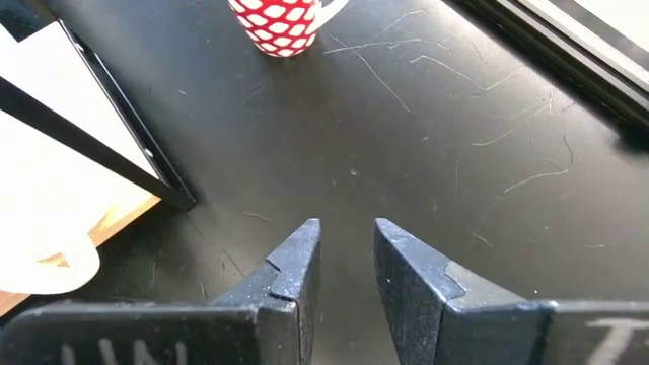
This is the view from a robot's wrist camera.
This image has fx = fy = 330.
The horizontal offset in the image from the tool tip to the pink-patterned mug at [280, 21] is 1.7 inches to the left.
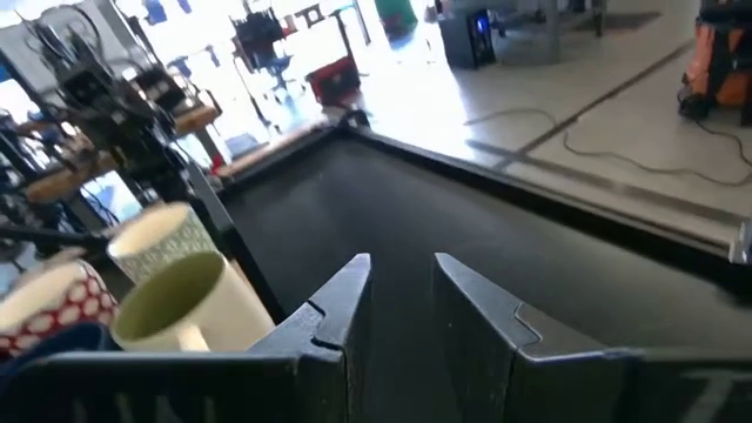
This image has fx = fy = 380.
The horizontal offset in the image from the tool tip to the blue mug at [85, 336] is 9.6 inches to the left.
